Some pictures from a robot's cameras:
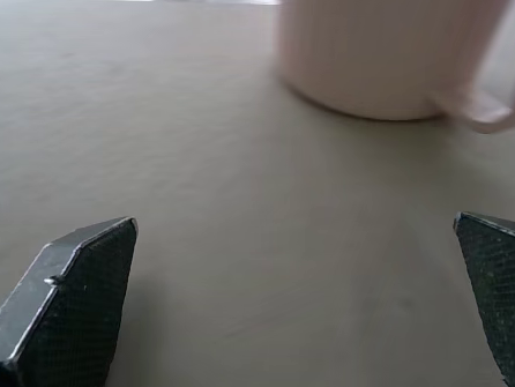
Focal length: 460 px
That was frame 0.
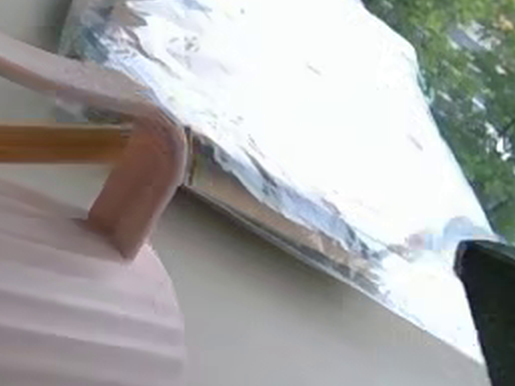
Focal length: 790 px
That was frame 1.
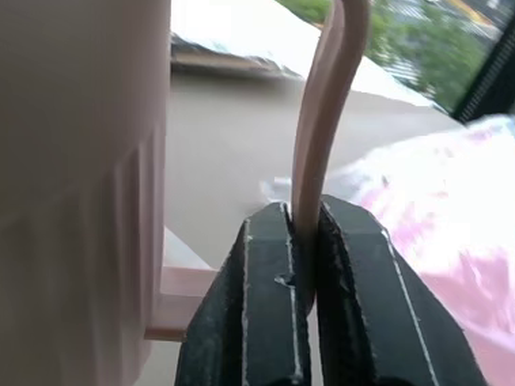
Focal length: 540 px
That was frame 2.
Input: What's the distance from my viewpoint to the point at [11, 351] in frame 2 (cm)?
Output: 8.9 cm.
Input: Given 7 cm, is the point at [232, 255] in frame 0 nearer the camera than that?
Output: No.
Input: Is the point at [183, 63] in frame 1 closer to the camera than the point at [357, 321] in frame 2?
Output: No.
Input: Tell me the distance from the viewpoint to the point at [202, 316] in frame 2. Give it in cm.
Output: 7.0 cm.
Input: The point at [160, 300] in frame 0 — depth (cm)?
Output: 10.3 cm.
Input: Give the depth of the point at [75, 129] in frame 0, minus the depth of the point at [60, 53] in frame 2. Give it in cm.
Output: 7.7 cm.
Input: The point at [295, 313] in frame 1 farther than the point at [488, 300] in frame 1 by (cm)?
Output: 26.6 cm.
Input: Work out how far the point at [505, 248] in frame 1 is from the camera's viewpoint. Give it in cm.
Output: 10.2 cm.
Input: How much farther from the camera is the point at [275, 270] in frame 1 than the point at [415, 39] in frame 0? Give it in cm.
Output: 24.0 cm.
